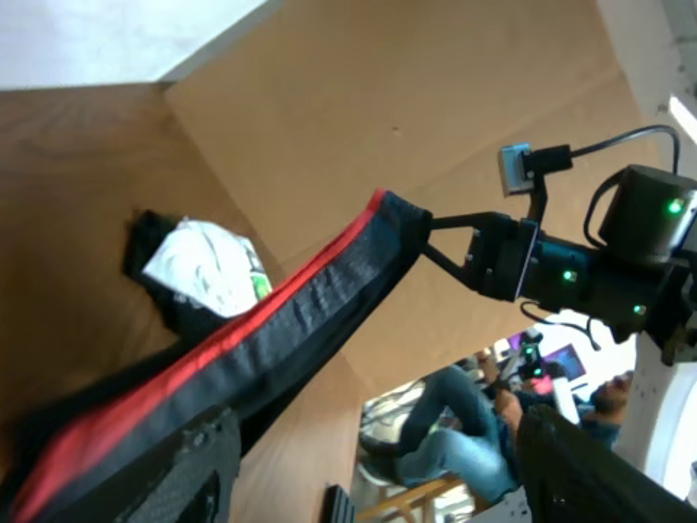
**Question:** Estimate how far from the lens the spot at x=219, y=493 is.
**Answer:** 8.8 centimetres.

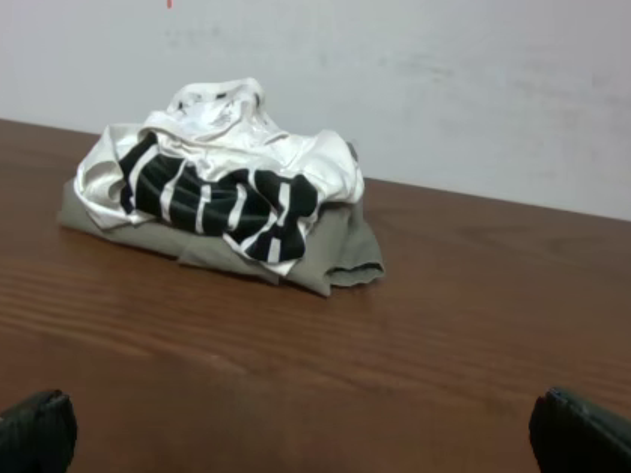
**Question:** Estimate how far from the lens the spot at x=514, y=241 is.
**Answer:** 53.5 centimetres.

